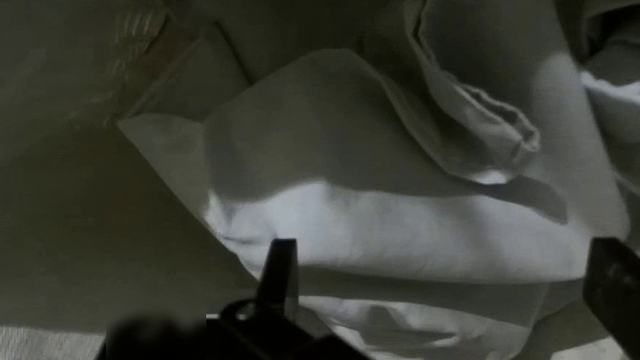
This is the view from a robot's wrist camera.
What's the depth of the white cloth near (401, 228) in this frame?
A) 28.7 cm B) 18.5 cm
-> B)
Note to self: check how much farther the point at (159, 96) is from the camera than the point at (266, 263).
A) 2.6 cm B) 17.1 cm C) 4.9 cm D) 9.1 cm
-> C)
what's the real distance the point at (266, 263) to the white cloth near (401, 228)
A) 10.3 cm B) 6.3 cm
-> B)
please estimate depth for the point at (145, 9)
A) 11.3 cm B) 20.6 cm
-> B)
